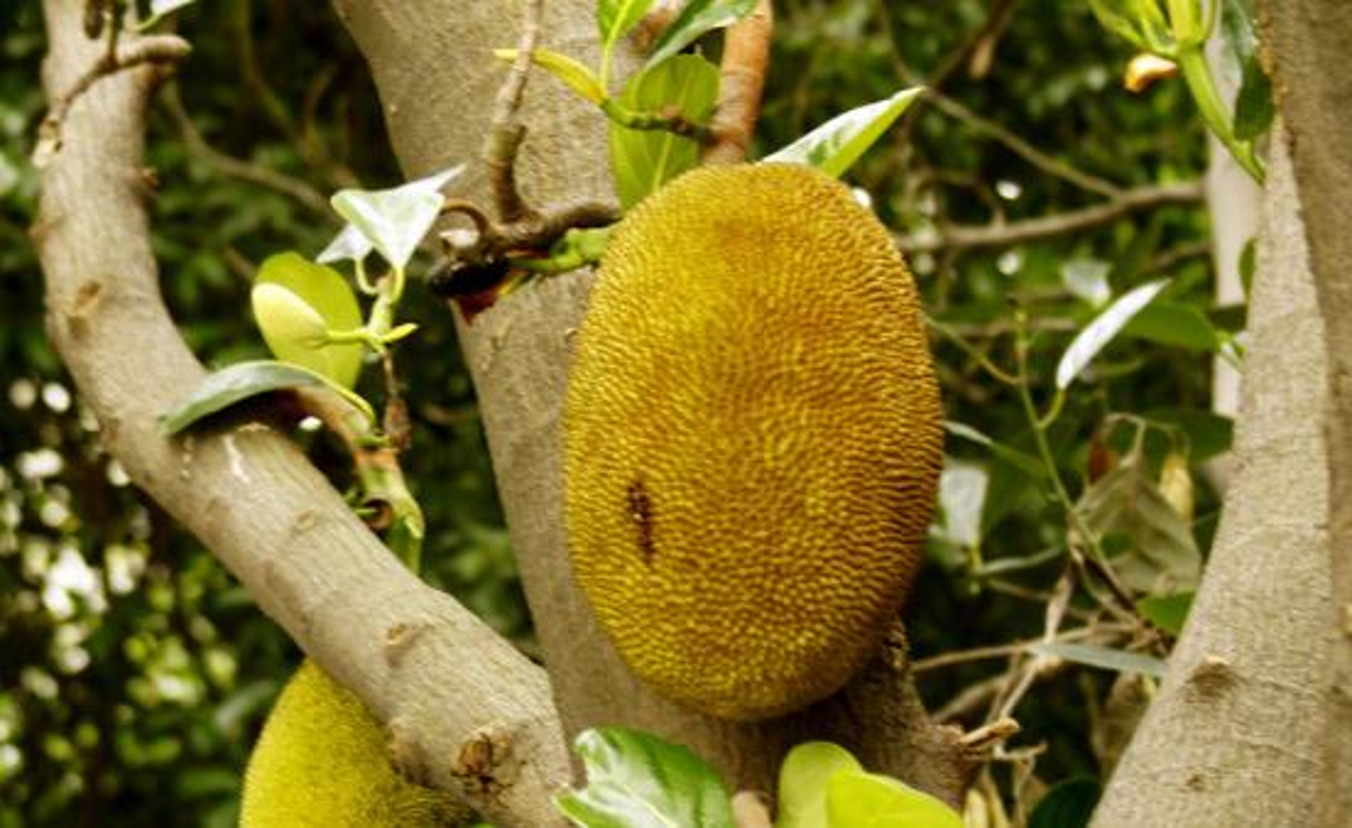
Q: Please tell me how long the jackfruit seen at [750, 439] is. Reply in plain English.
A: I'd put the jackfruit seen at [750, 439] at 0.34 m.
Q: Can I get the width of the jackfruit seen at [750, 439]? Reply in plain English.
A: That'd be about 0.23 m.
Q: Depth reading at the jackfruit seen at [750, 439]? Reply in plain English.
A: The depth is 1.89 m.
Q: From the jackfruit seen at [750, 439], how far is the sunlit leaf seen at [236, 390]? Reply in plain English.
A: They're about 0.53 m apart.
